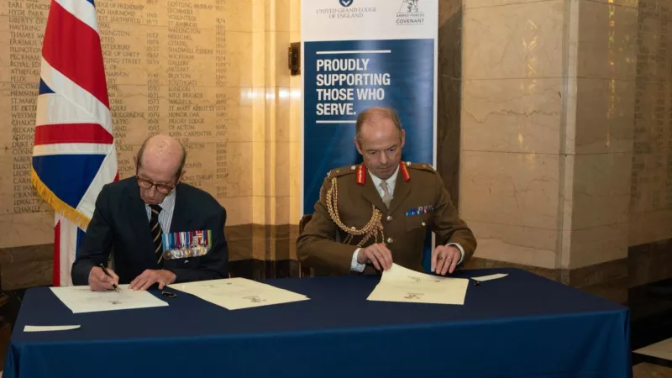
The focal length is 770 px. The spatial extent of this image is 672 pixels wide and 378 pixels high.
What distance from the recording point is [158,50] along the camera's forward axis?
5633 mm

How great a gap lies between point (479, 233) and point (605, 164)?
0.90 metres

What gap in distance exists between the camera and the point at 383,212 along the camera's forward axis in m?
3.24

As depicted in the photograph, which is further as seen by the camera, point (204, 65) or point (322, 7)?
point (204, 65)

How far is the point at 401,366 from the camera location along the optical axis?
2.27 meters

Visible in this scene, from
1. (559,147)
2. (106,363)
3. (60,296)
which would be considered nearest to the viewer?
(106,363)

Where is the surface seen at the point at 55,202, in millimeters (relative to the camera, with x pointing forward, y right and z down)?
(3898, -1420, 70)

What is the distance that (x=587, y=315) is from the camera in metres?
2.45

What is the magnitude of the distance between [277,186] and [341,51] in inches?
71.1

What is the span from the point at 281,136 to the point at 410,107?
180 cm

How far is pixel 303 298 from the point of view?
2.56m

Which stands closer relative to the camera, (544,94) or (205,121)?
(544,94)

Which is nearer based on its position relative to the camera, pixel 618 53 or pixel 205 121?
pixel 618 53

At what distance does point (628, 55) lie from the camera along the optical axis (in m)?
4.93

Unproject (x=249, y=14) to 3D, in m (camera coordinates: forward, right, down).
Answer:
(6.12, -0.69, -1.39)

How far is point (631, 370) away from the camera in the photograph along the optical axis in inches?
98.7

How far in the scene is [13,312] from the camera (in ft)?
16.1

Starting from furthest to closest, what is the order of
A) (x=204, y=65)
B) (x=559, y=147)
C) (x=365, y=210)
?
(x=204, y=65)
(x=559, y=147)
(x=365, y=210)

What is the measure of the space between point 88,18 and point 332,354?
2.63 m

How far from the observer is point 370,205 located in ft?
10.7

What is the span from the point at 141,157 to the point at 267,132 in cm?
331

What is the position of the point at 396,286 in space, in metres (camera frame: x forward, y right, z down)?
(2.75, 0.22, 0.35)

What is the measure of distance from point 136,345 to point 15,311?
128 inches
